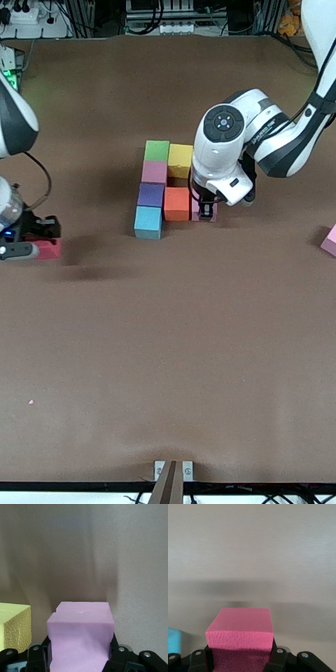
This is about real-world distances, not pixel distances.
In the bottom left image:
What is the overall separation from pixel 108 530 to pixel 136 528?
33mm

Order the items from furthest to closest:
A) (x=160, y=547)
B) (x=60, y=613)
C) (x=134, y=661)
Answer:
(x=160, y=547) → (x=60, y=613) → (x=134, y=661)

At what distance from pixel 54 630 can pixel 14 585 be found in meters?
0.106

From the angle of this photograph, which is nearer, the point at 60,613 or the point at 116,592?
the point at 60,613

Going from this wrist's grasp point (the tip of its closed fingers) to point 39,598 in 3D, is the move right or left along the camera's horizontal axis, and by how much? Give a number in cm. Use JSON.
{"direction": "left", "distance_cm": 6.0}

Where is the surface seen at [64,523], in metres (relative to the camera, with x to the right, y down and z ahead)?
(-0.024, -0.080, 0.169)

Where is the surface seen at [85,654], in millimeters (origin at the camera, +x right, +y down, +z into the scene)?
(1, 63, 127)

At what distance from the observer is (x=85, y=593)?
0.182 m

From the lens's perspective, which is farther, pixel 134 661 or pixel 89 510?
pixel 89 510

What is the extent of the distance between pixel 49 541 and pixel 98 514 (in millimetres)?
69

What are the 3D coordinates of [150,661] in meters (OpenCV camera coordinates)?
(0.048, 0.053, 0.095)

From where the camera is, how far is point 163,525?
6.16 inches

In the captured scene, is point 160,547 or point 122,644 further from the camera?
point 122,644

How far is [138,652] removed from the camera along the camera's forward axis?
0.190 meters

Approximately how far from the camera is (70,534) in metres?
0.170

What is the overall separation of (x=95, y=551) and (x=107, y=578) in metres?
0.038

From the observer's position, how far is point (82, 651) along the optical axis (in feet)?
0.415

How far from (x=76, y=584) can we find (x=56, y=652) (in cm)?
8.6

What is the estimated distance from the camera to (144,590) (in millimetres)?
173

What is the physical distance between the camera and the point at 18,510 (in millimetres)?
172

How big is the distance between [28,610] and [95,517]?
149 millimetres

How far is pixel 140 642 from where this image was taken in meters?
0.187

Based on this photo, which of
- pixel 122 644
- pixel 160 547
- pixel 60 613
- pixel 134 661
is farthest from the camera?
pixel 122 644

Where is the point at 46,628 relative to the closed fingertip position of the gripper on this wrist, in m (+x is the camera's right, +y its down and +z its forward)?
(-0.052, -0.005, 0.035)

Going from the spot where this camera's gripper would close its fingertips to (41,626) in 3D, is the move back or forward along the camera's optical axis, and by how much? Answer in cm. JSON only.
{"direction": "forward", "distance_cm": 3.5}

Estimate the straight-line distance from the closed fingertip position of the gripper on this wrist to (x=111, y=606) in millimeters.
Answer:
58

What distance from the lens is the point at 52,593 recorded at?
188mm
